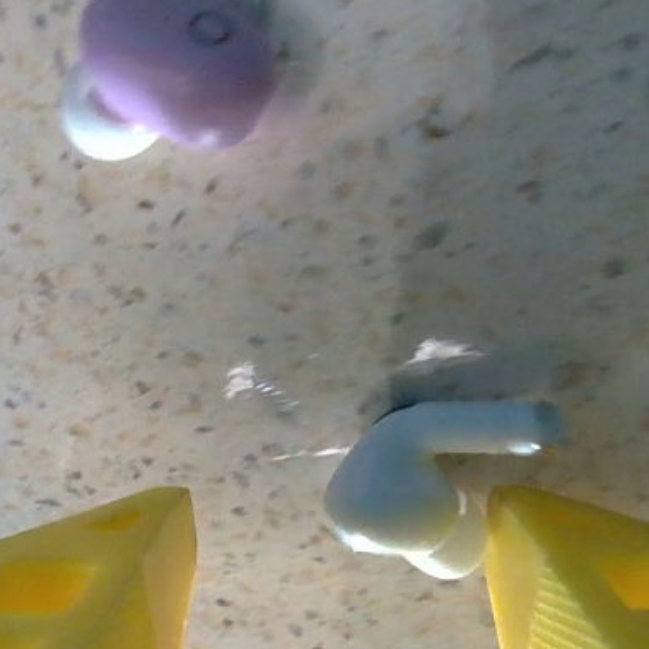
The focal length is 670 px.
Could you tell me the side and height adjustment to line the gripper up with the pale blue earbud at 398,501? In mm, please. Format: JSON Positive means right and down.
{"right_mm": 8, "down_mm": -8}

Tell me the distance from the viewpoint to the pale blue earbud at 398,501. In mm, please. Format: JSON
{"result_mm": 85}

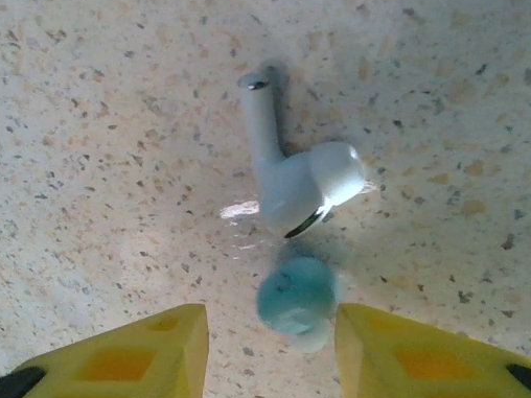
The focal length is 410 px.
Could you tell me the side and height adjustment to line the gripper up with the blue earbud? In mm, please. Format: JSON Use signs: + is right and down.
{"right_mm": 5, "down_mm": -6}

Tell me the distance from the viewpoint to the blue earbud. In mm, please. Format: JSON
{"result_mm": 93}

